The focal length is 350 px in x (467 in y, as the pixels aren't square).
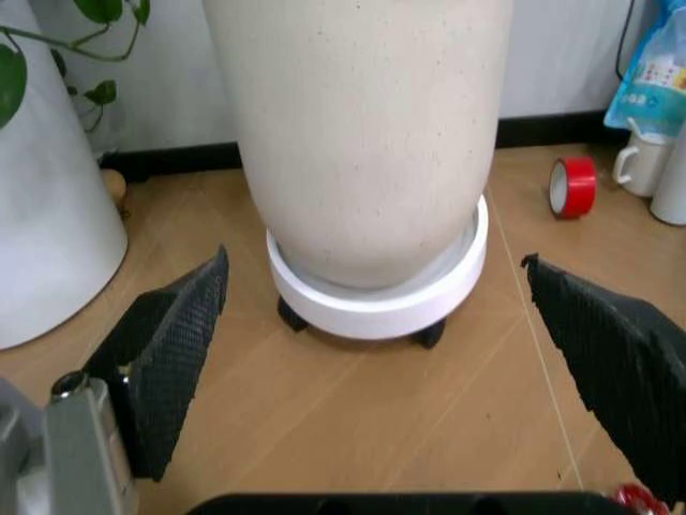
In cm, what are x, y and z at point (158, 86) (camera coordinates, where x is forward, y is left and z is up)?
(94.3, 49.5, 35.9)

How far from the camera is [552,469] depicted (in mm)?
437

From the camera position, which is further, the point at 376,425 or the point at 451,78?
the point at 376,425

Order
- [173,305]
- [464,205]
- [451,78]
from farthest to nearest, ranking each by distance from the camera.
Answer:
[464,205]
[451,78]
[173,305]

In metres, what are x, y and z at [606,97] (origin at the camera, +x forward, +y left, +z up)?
(0.825, -0.641, 0.296)

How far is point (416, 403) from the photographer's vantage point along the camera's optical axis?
512 mm

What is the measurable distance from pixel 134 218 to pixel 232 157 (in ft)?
0.94

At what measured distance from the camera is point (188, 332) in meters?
0.09

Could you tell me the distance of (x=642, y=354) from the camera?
7.7cm

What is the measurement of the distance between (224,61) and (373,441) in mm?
417

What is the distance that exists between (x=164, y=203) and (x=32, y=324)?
37.2 cm

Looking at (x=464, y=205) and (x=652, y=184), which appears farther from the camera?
(x=652, y=184)

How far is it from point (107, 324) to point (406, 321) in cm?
59.6

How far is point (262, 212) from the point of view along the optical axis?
0.51m

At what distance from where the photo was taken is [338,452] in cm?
48.3

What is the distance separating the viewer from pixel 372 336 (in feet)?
1.67

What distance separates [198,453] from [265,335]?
6.98 inches

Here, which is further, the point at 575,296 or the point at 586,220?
the point at 586,220

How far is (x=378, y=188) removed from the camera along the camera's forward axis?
0.40 m

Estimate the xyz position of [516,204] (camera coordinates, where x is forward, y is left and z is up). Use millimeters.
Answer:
(759, -387, 94)

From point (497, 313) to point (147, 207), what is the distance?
89.4 centimetres

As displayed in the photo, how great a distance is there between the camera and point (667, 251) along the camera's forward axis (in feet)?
2.06

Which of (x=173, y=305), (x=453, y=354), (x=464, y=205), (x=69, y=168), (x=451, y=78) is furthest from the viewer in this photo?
(x=69, y=168)
